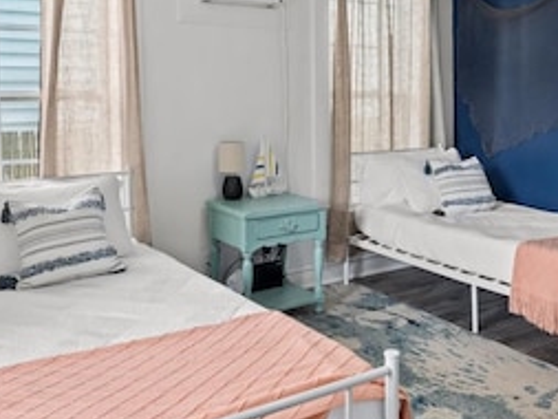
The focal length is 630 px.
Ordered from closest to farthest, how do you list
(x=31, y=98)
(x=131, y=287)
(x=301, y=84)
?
(x=131, y=287) → (x=31, y=98) → (x=301, y=84)

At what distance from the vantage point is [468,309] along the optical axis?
158 inches

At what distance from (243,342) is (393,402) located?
0.53m

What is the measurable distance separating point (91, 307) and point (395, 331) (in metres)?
1.86

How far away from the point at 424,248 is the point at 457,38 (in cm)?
195

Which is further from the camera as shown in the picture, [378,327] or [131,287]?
[378,327]

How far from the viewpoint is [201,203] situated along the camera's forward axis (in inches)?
152

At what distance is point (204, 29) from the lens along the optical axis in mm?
3712

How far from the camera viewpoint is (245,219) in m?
3.53

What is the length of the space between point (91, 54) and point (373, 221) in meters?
2.10

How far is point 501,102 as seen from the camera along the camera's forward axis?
457 centimetres

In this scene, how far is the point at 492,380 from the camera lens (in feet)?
10.1

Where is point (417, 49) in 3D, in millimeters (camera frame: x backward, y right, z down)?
(-4622, 1048, -1212)

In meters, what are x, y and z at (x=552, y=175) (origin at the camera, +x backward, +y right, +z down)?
(-4.31, 1.87, -0.25)

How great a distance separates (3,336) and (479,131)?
3.73 metres

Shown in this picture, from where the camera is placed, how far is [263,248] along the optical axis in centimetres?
389

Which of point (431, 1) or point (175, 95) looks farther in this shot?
point (431, 1)

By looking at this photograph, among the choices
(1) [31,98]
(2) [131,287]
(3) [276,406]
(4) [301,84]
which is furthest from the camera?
(4) [301,84]

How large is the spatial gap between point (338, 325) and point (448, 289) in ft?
3.46

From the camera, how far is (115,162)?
3.49m

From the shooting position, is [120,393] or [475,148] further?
[475,148]

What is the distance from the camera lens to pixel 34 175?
334cm

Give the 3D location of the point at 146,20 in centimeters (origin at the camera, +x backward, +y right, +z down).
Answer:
(-350, -76, -108)
